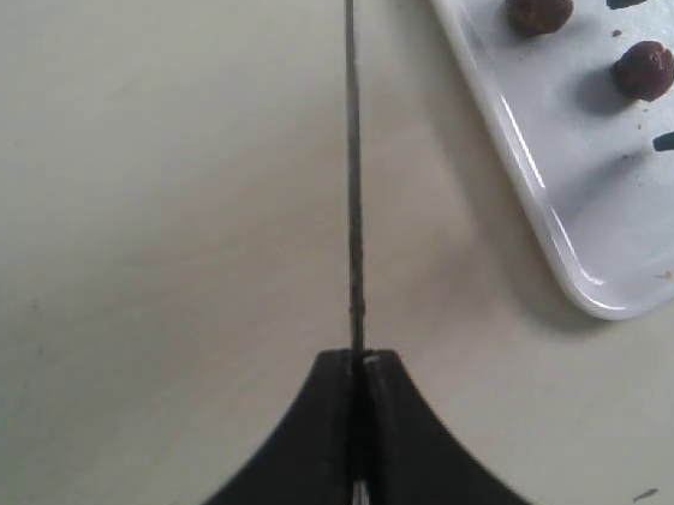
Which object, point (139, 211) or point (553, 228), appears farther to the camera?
point (553, 228)

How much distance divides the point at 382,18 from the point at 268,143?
8.1 centimetres

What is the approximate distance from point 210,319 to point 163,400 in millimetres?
34

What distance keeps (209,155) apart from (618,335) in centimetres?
20.2

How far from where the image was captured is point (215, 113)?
0.246 m

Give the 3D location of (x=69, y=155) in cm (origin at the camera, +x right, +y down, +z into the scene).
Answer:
(-10.3, -3.8, 23.1)

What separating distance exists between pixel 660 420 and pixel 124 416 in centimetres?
23.5

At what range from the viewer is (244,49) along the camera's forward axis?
0.826 ft

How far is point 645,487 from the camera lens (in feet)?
0.884

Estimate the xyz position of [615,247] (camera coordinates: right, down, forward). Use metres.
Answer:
(0.131, -0.002, 0.278)

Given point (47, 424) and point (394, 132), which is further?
point (394, 132)

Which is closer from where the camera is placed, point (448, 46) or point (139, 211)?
point (139, 211)

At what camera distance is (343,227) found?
251mm

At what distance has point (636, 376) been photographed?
275 mm

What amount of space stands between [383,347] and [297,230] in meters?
0.061

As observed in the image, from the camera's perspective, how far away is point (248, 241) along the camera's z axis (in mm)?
242

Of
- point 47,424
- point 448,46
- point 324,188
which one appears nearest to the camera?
point 47,424

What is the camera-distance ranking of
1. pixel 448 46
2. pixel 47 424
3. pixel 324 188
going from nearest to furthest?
1. pixel 47 424
2. pixel 324 188
3. pixel 448 46

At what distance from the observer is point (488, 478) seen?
0.074 m

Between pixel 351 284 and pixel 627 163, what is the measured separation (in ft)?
0.496

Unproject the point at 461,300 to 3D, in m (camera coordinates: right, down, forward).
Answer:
(0.055, 0.021, 0.259)

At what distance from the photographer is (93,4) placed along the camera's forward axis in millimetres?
241

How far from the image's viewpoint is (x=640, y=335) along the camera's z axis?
27.8cm
